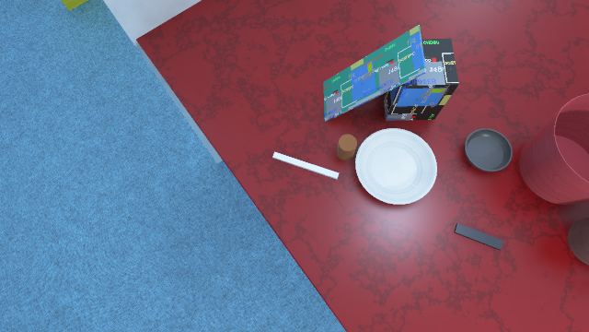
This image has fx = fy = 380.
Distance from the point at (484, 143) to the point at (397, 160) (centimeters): 19
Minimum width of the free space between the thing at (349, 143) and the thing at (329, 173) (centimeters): 3
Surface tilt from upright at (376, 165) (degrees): 89
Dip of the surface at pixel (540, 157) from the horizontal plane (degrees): 84
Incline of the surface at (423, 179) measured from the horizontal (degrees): 33
